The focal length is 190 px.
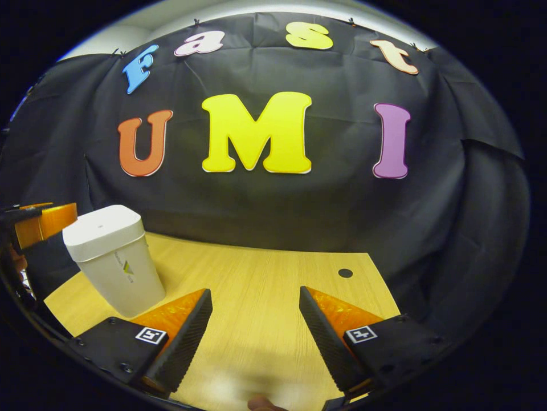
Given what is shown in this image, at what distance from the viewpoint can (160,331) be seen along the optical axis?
0.196 ft

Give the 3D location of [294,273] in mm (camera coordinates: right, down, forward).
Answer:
(74, 253, 557)

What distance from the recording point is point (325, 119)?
492 millimetres

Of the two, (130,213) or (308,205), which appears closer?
(130,213)

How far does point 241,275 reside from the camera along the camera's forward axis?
0.54 m

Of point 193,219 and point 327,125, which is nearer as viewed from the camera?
point 327,125

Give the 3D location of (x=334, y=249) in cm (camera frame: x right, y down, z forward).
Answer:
(24.4, 19.4, 66.7)

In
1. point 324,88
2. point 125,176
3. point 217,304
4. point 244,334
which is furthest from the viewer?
point 125,176

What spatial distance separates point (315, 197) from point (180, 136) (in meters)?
0.53

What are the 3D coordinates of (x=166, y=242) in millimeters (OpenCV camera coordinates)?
(-469, 183, 686)

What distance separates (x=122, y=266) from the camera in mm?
270

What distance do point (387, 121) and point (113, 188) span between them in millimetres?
1190

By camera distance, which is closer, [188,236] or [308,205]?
[308,205]

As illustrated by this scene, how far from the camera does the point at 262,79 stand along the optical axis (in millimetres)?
474

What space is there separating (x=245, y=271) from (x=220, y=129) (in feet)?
1.77

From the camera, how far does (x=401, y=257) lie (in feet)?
2.00

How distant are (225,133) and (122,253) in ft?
1.61

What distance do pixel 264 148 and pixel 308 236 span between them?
37.5 centimetres

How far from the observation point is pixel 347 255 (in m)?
0.66

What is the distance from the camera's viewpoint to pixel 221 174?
0.58 metres

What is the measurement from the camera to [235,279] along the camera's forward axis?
515 mm

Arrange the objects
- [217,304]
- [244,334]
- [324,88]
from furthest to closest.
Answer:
[324,88] > [217,304] > [244,334]

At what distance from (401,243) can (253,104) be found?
801mm
